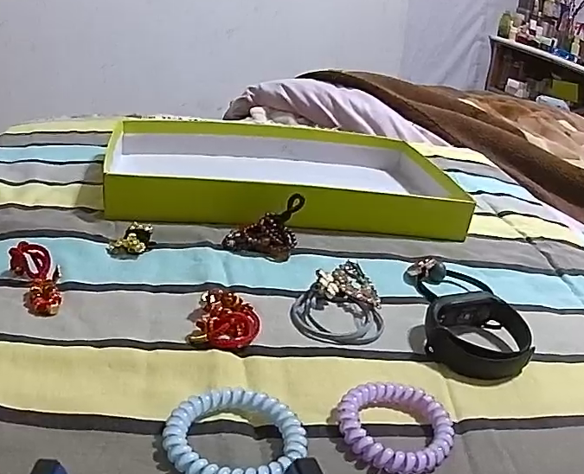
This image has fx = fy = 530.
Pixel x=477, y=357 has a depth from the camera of 0.256 m.
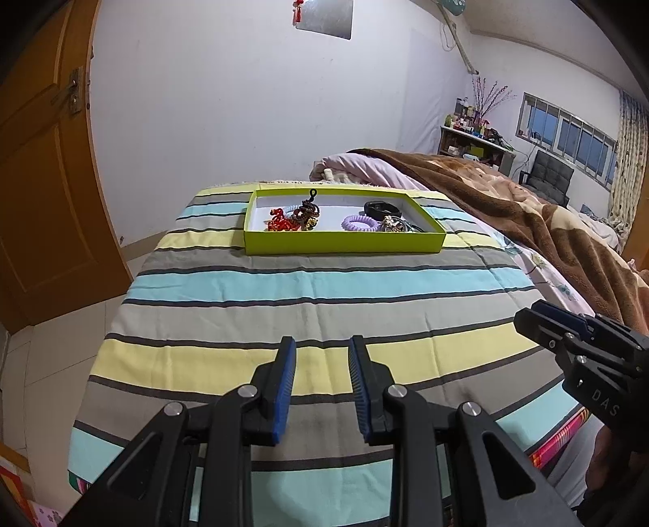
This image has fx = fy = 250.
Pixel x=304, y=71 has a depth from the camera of 1.042 m.
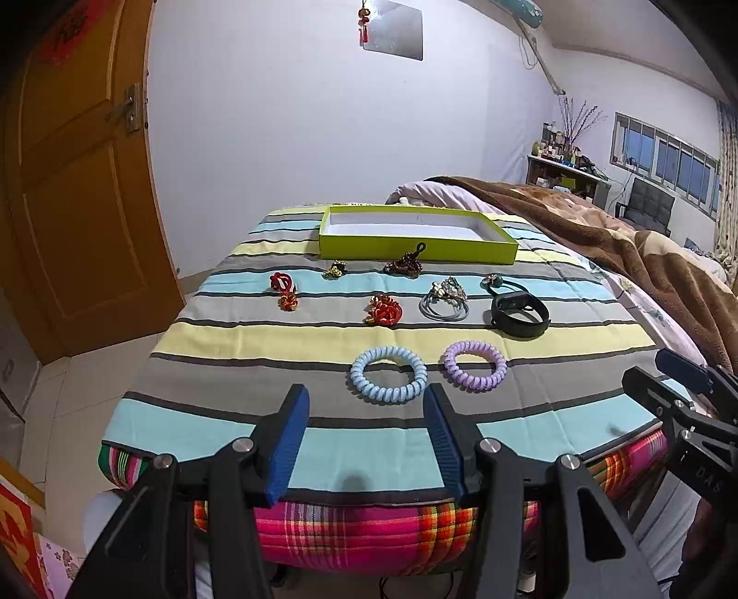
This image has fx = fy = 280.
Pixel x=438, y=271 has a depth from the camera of 0.343 m.
